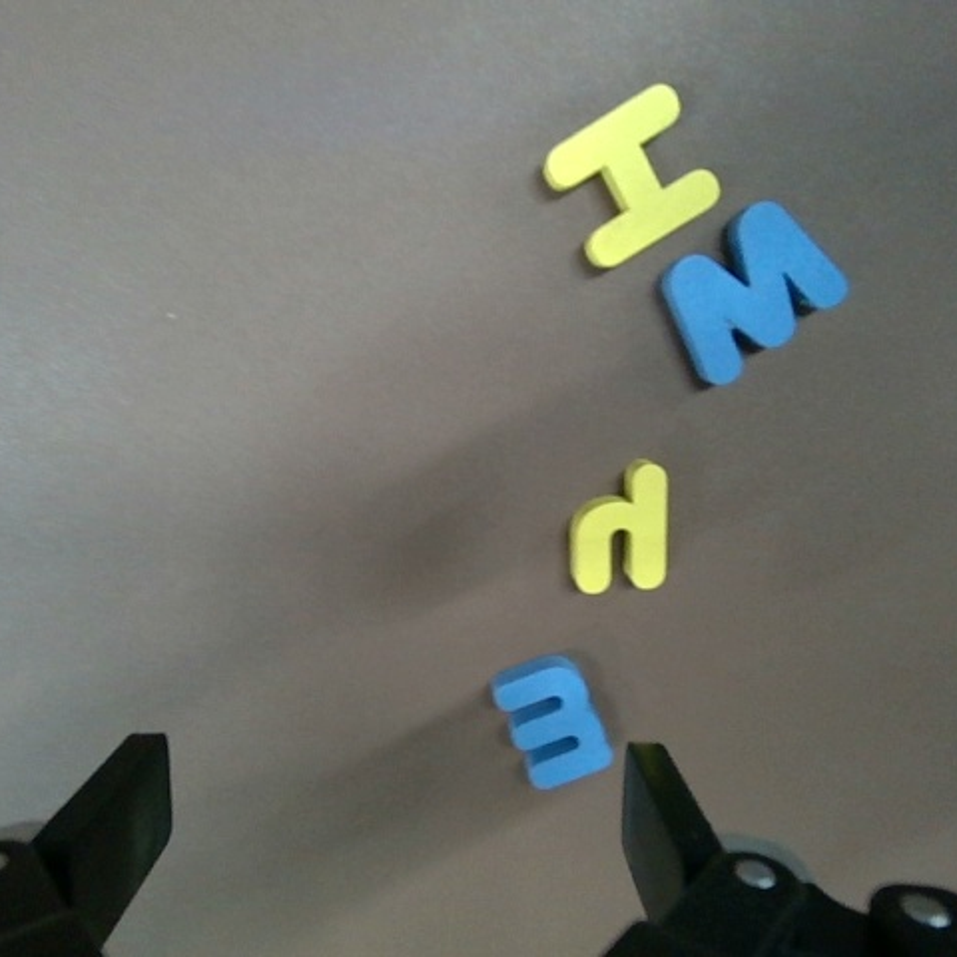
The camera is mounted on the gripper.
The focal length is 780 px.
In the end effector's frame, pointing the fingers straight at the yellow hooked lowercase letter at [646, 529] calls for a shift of 6.1 cm right and 4.9 cm up.
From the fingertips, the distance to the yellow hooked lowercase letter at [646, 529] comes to 8.6 cm.
